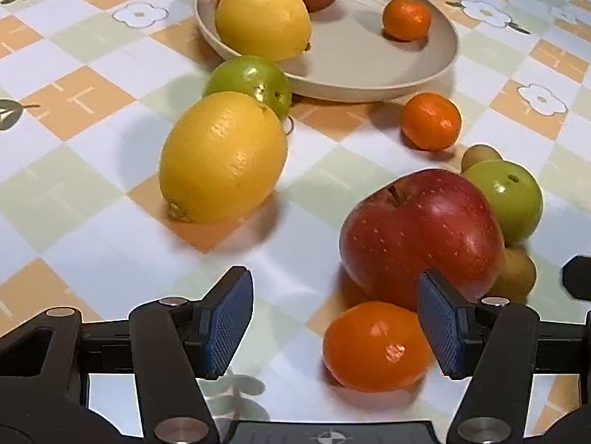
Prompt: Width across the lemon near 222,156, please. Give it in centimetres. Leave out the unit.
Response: 5

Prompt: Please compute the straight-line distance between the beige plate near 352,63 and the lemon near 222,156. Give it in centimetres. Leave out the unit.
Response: 17

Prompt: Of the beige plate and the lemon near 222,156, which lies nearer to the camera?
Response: lemon

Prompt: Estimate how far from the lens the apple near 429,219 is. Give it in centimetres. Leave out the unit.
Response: 19

